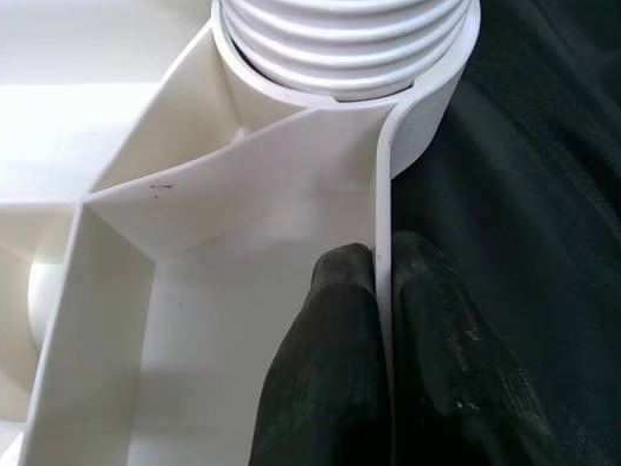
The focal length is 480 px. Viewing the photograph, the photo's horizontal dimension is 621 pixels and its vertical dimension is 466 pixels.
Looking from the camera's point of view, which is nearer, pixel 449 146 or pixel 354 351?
pixel 354 351

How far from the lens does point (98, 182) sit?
0.418 feet

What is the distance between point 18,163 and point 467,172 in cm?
14.2

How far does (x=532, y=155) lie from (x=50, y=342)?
0.455 ft

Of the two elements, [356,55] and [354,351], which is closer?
[354,351]

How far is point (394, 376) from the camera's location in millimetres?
69

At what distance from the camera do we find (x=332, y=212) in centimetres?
14.4

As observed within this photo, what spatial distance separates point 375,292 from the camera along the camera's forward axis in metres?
0.077

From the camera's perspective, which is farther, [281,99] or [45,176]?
[45,176]

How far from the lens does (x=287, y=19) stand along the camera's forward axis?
8.4 centimetres

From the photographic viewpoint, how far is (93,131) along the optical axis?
0.594 feet

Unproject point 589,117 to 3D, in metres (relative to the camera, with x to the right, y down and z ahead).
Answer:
(0.089, -0.037, 0.150)

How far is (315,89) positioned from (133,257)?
2.92 inches

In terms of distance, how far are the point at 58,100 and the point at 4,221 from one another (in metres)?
0.072

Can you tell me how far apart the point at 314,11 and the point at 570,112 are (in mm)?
109

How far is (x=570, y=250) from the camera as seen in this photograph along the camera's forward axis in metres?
0.132

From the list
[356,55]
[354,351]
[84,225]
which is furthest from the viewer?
[84,225]

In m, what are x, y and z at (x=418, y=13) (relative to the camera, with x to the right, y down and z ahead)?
(0.019, -0.038, 0.082)

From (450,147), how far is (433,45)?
0.058m

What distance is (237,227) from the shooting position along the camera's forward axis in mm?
147

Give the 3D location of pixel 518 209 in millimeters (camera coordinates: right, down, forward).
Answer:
(60, -7, 136)

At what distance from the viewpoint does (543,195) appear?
138mm

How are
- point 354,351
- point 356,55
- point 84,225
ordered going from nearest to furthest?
point 354,351, point 356,55, point 84,225
